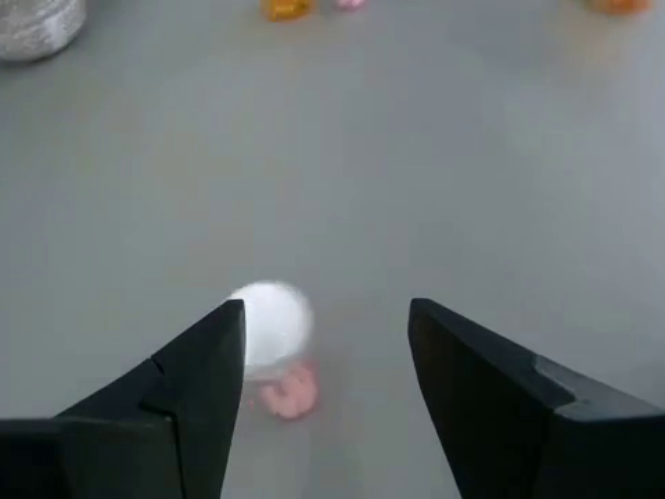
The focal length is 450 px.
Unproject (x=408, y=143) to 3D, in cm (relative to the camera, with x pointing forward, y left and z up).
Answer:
(25.2, -4.1, 5.8)

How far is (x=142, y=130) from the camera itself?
0.276 meters

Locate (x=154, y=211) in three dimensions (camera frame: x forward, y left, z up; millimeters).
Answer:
(235, 96, 20)

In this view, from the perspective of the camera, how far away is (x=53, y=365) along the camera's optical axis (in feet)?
0.609

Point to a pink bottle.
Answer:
(272, 333)

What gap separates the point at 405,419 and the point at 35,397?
0.151 metres

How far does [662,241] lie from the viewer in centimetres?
20.3

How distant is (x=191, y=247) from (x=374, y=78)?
0.161 metres

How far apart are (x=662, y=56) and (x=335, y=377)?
272 mm

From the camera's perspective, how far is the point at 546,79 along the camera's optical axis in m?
0.276

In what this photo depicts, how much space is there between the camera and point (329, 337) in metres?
0.187

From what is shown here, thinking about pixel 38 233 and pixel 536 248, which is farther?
pixel 38 233

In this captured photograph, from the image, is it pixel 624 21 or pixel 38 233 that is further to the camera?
pixel 624 21

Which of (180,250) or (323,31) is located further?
(323,31)

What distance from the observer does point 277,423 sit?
168mm

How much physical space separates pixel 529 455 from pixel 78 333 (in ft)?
0.629

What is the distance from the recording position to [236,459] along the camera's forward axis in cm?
16.1

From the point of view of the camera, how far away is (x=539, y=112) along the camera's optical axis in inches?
10.19
